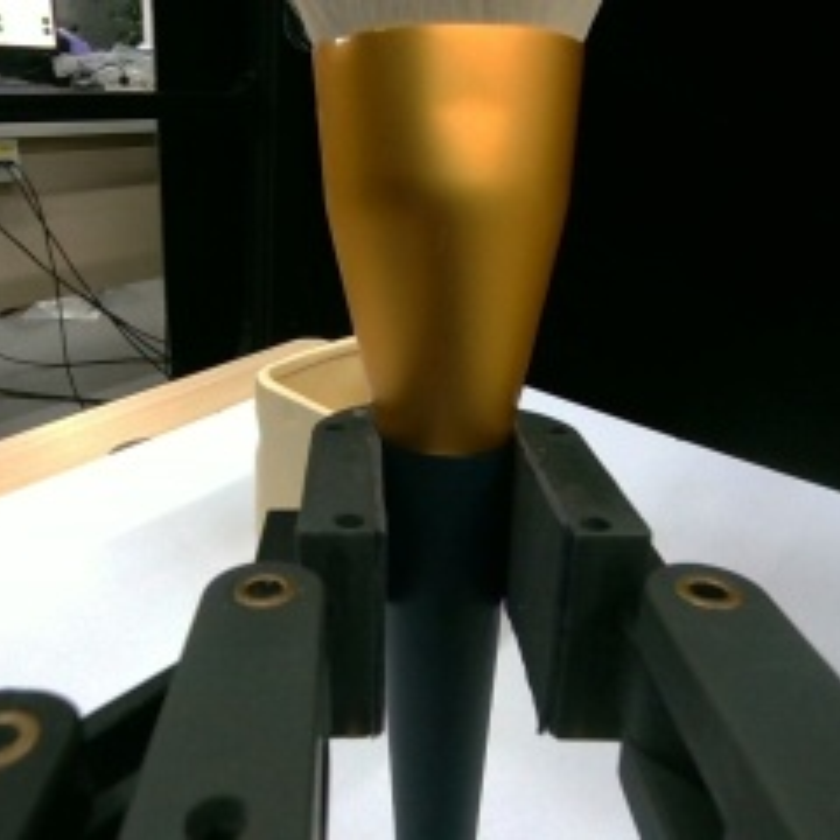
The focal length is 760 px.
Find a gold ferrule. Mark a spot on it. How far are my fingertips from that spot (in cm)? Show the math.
Where the fingertips would meet: pixel (442, 470), depth ≈ 11.4 cm
Gold ferrule: pixel (446, 96), depth ≈ 7.0 cm
Ahead = object depth − fingertip depth = 7.0 − 11.4 = -4.4 cm
Right of the fingertips ≈ -0.3 cm
Down from the fingertips ≈ -3.7 cm
Distance = √(ahead² + right² + down²) = √((-4.4)² + (-0.3)² + (-3.7)²) = 5.8 cm
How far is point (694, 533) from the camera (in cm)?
43.0
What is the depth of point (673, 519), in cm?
44.1
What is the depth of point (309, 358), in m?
0.334
